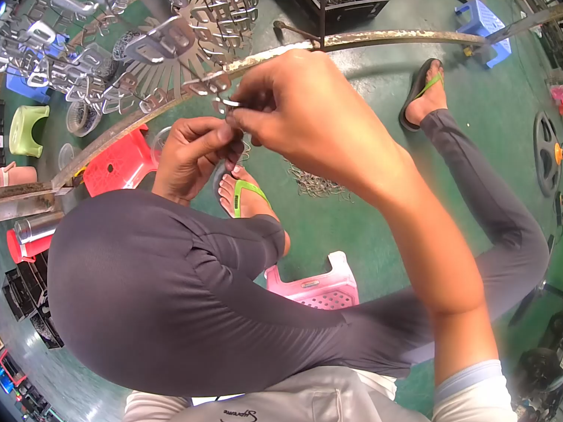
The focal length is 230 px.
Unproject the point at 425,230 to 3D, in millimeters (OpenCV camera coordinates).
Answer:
(107, 15, 147)

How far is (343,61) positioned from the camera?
0.529 meters

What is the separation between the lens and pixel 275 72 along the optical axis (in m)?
0.128

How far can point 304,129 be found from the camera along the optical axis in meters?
0.133

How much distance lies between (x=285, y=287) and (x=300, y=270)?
0.380 ft

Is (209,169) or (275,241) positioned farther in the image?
(275,241)

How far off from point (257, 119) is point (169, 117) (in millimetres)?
532

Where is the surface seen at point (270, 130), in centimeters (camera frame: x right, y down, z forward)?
(-0.8, -5.4, 14.9)

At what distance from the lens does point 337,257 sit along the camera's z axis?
600 mm

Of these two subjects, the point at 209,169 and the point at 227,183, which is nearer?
the point at 209,169

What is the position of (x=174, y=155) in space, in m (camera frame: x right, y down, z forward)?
(-0.117, -0.059, 0.225)

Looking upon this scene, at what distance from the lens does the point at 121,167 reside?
0.476m

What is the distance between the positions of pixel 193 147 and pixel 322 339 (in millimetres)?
329

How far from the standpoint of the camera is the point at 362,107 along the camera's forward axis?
133 millimetres

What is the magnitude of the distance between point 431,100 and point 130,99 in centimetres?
68.3

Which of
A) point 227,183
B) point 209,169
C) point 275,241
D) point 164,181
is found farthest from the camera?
point 227,183

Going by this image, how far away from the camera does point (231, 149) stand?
0.250m

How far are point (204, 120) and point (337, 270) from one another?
0.445m

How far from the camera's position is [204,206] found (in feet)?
1.892

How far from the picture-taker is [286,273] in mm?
619

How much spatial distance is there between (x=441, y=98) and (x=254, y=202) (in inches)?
22.91

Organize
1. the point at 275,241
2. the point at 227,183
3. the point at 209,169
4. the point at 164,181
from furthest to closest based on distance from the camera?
the point at 227,183 → the point at 275,241 → the point at 209,169 → the point at 164,181
